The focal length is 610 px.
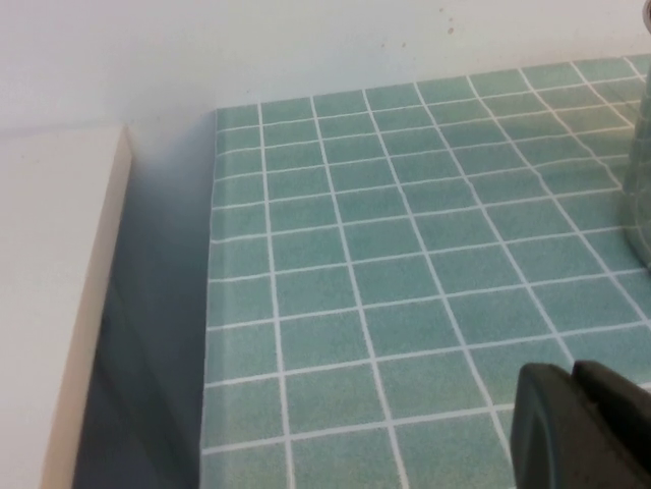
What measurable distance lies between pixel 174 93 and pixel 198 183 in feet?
0.331

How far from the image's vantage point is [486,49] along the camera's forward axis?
588 millimetres

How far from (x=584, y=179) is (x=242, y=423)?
30.2cm

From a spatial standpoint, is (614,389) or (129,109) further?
(129,109)

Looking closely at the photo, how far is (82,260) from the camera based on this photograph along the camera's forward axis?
43.9 centimetres

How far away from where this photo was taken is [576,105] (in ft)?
1.757

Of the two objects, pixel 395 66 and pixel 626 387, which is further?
pixel 395 66

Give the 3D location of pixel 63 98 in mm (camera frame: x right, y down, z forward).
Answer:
(-243, -145, 583)

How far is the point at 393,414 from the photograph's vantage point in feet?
1.012

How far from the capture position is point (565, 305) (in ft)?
1.162

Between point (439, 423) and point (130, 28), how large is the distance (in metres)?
0.438

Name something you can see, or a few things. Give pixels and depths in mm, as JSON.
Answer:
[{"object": "white ledge", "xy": [52, 306], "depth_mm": 404}]

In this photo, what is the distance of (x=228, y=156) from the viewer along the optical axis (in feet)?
1.728

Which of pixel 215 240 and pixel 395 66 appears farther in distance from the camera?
pixel 395 66

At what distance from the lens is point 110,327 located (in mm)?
762

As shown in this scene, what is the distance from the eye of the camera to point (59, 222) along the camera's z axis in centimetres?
47.9

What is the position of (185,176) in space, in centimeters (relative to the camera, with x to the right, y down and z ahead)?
(-14.3, -8.0, 64.4)

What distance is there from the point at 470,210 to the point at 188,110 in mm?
307
